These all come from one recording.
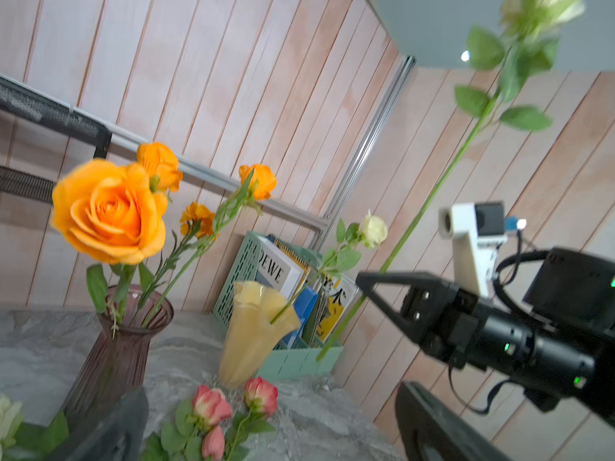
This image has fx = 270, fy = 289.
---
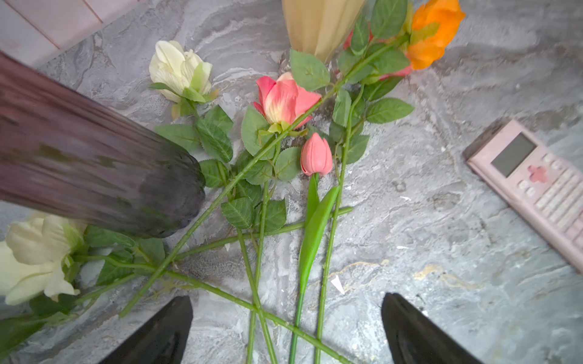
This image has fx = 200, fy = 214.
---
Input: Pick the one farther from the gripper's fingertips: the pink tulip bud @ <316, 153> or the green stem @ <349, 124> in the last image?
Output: green stem
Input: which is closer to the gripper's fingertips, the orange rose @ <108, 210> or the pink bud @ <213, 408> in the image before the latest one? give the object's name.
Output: orange rose
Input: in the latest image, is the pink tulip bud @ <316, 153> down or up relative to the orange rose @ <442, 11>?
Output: down
